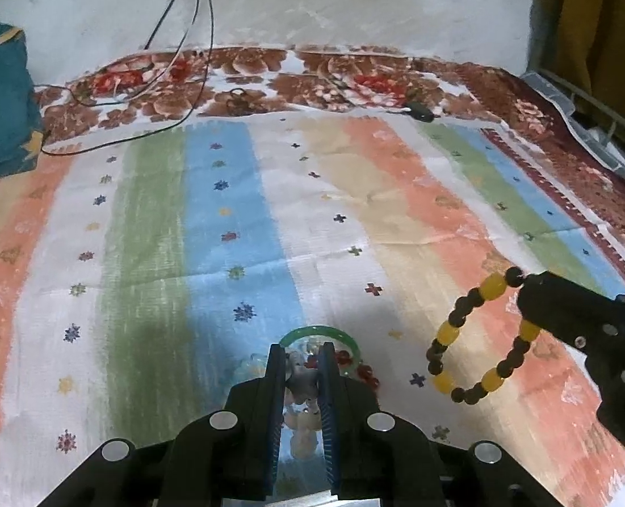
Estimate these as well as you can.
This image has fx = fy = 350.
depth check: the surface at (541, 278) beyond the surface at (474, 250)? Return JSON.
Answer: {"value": false}
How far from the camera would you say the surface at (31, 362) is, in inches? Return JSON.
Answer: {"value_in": 10.1}
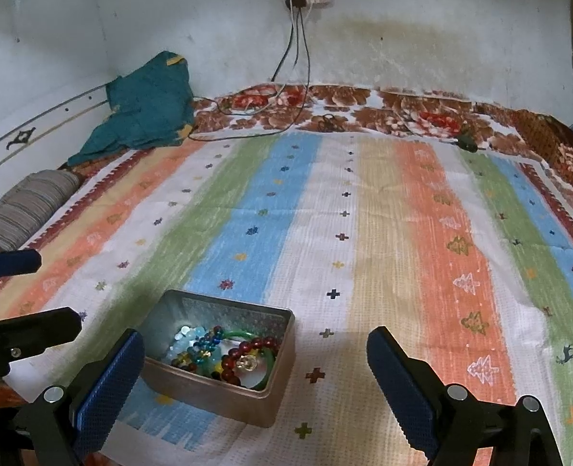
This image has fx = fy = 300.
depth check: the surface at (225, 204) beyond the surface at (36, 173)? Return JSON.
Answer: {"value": false}
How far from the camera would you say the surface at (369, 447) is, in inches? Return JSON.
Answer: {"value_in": 7.7}
